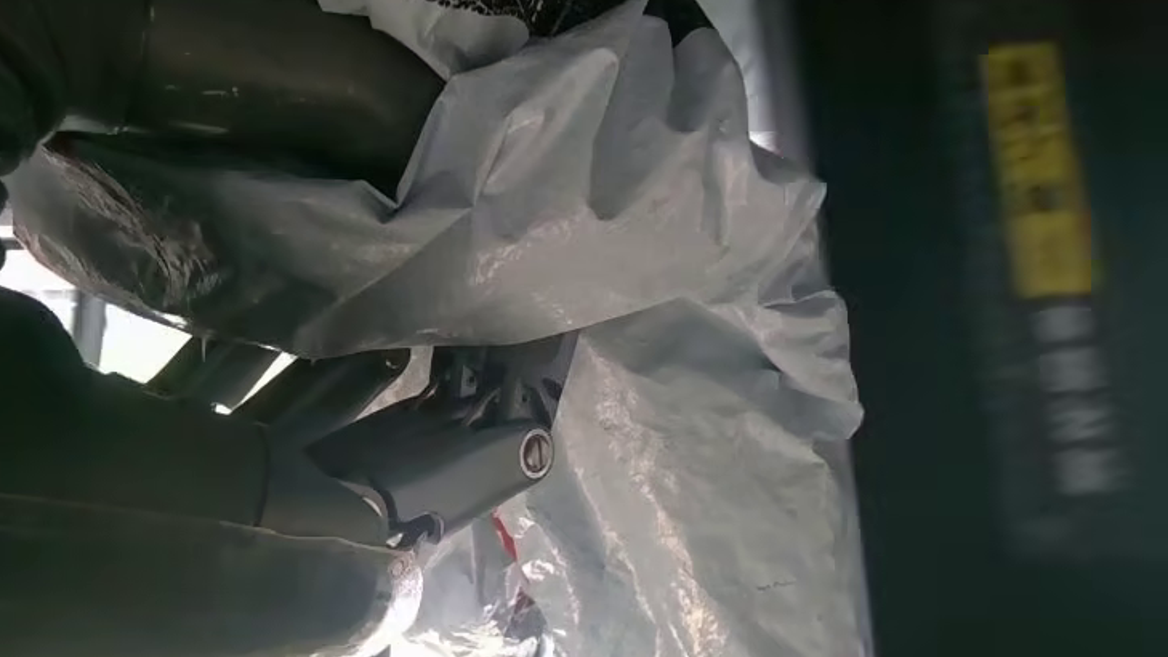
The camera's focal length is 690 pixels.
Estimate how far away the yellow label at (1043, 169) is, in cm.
20.2
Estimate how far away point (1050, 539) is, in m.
0.19
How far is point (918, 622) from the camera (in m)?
0.19
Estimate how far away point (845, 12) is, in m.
0.23
